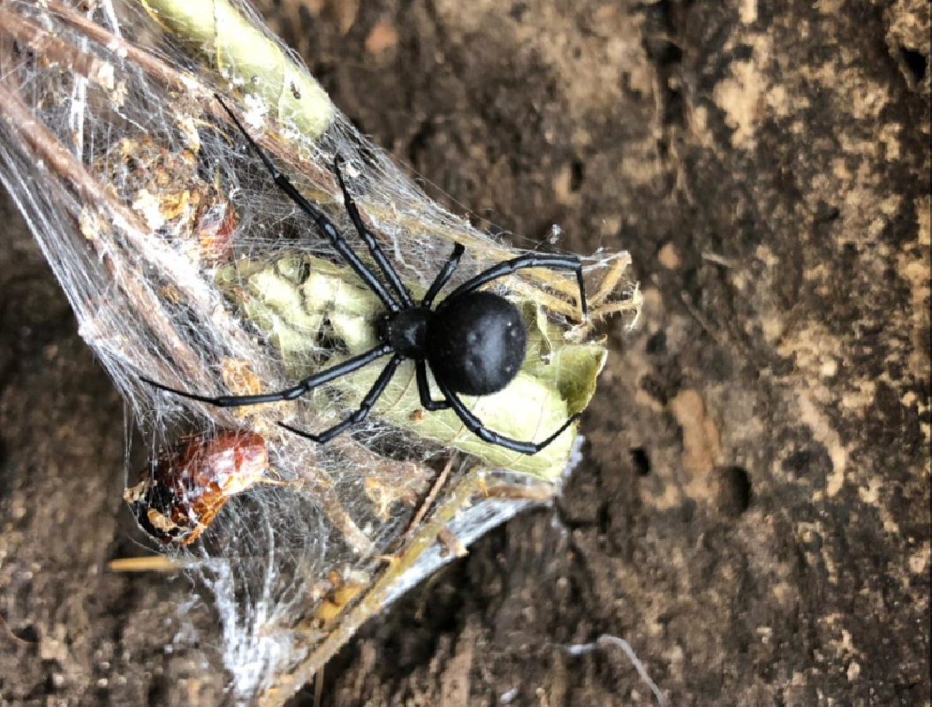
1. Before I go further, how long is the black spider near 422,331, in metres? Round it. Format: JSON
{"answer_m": 0.04}
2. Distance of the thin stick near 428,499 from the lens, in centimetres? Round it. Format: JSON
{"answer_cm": 10}
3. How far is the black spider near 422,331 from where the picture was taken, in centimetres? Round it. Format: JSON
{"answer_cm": 10}
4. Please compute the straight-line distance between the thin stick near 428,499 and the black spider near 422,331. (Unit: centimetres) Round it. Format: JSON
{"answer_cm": 2}
